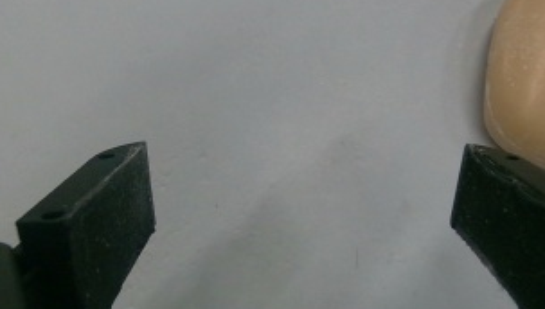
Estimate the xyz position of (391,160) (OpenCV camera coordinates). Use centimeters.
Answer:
(4.8, 0.3, 15.7)

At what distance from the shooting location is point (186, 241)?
0.471 ft

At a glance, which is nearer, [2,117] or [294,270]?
[294,270]

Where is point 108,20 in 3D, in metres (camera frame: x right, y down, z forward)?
(-0.076, -0.062, 0.185)

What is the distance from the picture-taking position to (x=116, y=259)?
0.083m

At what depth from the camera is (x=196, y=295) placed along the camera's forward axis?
136 mm

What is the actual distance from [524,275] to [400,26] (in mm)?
138

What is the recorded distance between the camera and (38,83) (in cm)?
17.1

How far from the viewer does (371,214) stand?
148 mm

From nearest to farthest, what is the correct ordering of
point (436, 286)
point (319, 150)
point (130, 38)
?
point (436, 286) → point (319, 150) → point (130, 38)

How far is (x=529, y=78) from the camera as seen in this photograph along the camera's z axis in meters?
0.147

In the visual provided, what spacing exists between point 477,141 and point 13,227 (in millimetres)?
186

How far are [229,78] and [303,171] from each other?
53mm

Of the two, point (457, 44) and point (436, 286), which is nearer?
point (436, 286)

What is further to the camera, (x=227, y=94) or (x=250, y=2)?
(x=250, y=2)

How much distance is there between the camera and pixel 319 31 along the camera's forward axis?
0.183 metres

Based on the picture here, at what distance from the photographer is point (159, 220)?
0.147 m

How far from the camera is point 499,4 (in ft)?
0.626

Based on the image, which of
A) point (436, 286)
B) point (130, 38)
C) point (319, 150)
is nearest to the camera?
point (436, 286)

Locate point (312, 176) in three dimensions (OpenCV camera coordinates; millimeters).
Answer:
(16, 9, 154)

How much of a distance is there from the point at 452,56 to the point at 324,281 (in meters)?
0.117

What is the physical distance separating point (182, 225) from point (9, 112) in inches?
3.54

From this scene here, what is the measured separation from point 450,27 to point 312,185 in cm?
10.4
